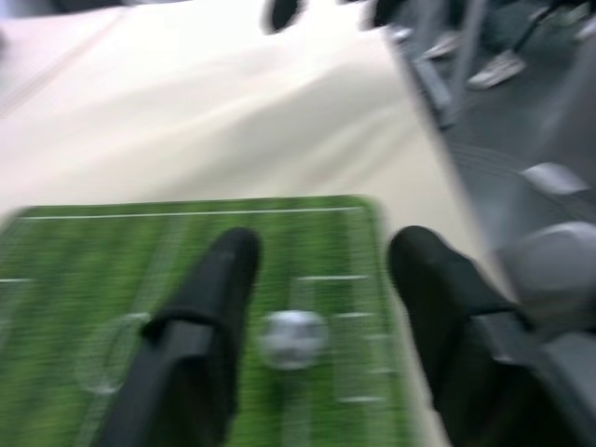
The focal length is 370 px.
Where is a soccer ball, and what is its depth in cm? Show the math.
Pixel: (294, 335)
Endpoints: (260, 340), (326, 340)
Size in pixels = 326 - 260 = 66 px
Physical size: about 2.9 cm
Depth = focal length * physical size / size in pixels = 370 * 2.9 / 66 = 16.3 cm
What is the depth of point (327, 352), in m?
0.15
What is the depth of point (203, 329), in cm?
7.1
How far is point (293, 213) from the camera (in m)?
0.22
